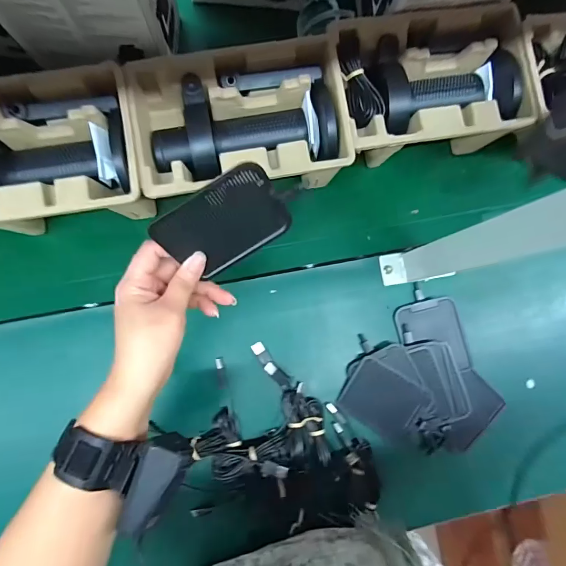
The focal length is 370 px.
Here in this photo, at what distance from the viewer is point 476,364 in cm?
53.0

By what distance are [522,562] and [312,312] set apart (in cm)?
61.5

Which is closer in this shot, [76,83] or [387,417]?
[76,83]

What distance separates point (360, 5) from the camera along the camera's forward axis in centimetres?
51.4

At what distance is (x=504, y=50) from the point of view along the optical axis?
1.419 feet

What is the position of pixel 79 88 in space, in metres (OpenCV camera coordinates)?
(-0.207, -0.198, 0.380)

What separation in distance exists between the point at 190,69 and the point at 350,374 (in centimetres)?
39.9

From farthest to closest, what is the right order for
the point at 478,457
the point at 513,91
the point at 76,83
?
the point at 478,457, the point at 513,91, the point at 76,83

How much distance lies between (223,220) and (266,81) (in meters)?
0.194

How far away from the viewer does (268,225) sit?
0.343 m

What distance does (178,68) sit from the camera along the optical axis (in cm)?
39.3

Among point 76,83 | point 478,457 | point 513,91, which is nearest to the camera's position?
point 76,83

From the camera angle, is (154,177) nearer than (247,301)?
Yes

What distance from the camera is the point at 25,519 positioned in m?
0.255

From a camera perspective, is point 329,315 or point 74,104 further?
point 329,315

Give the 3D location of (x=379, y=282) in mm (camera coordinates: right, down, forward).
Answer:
(127, -1, 492)

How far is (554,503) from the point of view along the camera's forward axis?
0.595 m

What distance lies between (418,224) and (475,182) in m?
0.098

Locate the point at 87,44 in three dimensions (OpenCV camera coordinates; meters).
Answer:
(-0.207, -0.252, 0.396)

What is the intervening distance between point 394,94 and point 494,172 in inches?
7.88

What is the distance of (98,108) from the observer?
1.281ft

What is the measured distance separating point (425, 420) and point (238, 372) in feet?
0.782

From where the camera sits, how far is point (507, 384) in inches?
20.01
